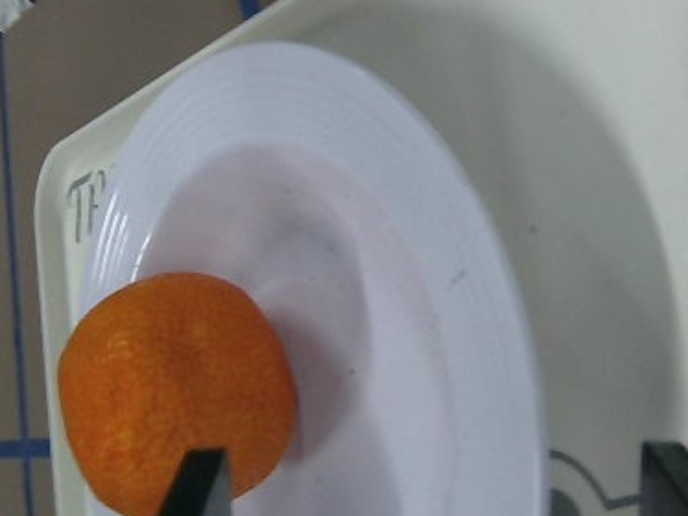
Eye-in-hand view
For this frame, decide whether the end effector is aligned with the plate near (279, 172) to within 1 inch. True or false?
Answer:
False.
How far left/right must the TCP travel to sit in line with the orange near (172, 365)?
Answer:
6.8 centimetres to the left.
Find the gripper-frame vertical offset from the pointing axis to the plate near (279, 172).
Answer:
4.4 centimetres up.
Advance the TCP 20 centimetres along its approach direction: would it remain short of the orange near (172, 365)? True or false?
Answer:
False.
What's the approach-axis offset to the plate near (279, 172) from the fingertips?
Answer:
About 12.4 centimetres.
